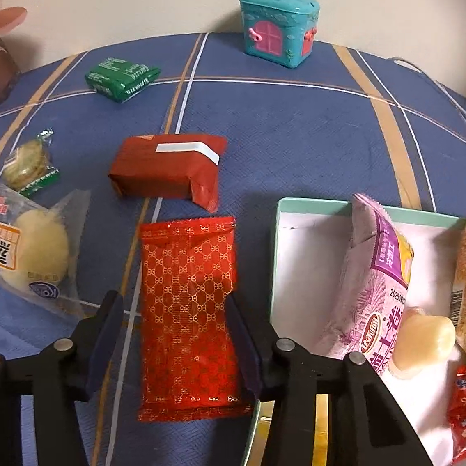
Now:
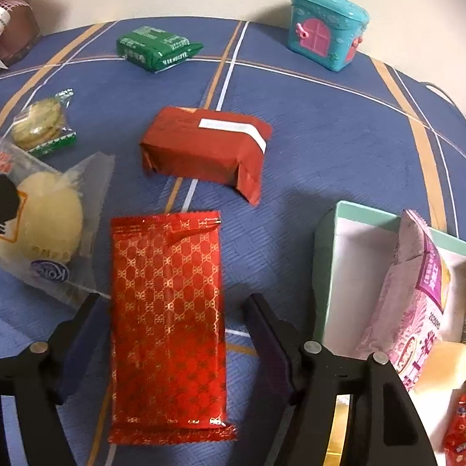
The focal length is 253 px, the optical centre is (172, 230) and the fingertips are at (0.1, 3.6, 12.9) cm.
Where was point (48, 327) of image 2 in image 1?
[52, 337]
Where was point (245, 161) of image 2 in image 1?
[197, 177]
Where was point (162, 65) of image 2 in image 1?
[126, 94]
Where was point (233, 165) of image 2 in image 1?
[186, 182]
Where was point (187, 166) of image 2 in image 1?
[149, 189]
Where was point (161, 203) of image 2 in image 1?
[134, 222]
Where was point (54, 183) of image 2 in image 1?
[42, 218]
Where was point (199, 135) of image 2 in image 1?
[156, 159]
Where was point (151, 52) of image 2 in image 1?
[115, 85]
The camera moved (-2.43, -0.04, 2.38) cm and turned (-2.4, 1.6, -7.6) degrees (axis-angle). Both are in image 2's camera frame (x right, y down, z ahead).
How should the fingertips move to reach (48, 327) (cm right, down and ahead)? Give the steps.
Match in image 1: (52, 337)
Lens distortion: too large to triangulate
Estimated depth: about 12.6 cm
Right of the camera: about -7.2 cm
Down from the camera: about 5.6 cm
From the fingertips = (right, down, depth) - fingertips = (-7.2, 5.6, 12.6) - (0.1, 3.6, 12.9) = (-7.3, 2.0, -0.3) cm
Is that point where the fingertips would close? no
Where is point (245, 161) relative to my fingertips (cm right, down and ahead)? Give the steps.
Match in image 1: (197, 177)
Lens distortion: too large to triangulate
Estimated depth: about 13.0 cm
Right of the camera: about 4.0 cm
Down from the camera: about -3.7 cm
From the fingertips = (right, down, depth) - fingertips = (4.0, -3.7, 13.0) - (0.1, 3.6, 12.9) = (3.9, -7.3, 0.1) cm
Is that point where the fingertips would close? no
